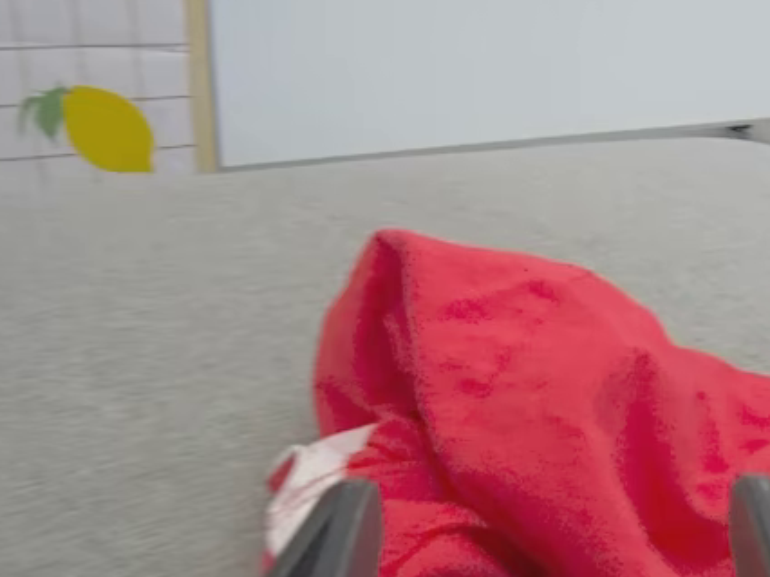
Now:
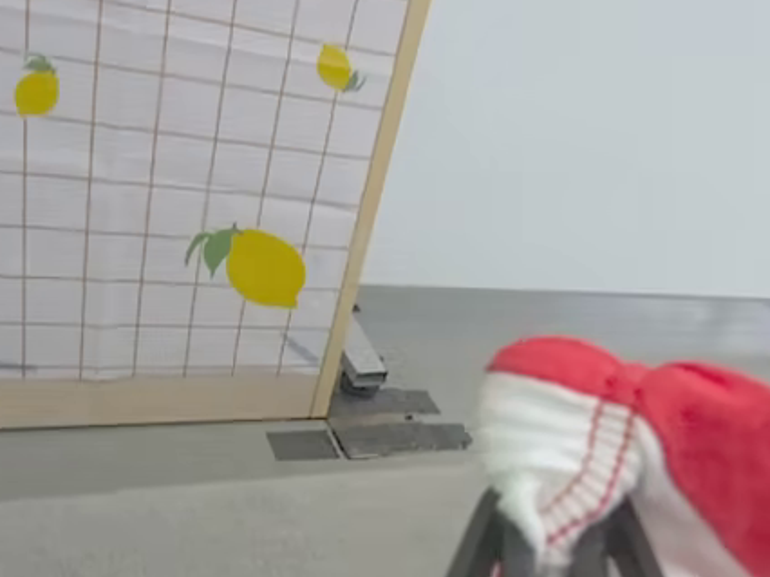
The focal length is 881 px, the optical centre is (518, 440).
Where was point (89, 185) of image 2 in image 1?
out of view
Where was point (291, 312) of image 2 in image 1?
[150, 176]
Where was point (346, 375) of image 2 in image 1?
hidden
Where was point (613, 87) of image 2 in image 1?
out of view
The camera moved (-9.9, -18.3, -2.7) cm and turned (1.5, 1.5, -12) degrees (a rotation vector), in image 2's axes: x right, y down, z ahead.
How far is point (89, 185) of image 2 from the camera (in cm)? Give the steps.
In image 1: out of view, so can't triangulate
Depth by eye ≈ 73.4 cm
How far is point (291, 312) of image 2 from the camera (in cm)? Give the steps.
In image 1: (150, 176)
Lens distortion: small
Corrected for the turn = (150, 176) rotated by (-1.5, -1.5, 12) degrees = (187, 125)
Shift in y = 125 - 312 = -187 px
Pixels from centre = 125 - 440 = -315 px
Depth = (focal length * move down - pixels from centre * move ahead) / shift = (881 * (-18.3) - (-315) * (-2.7)) / (-187) = (-16122.3 - 850.5) / (-187) = -16972.8 / (-187) = 90.8 cm
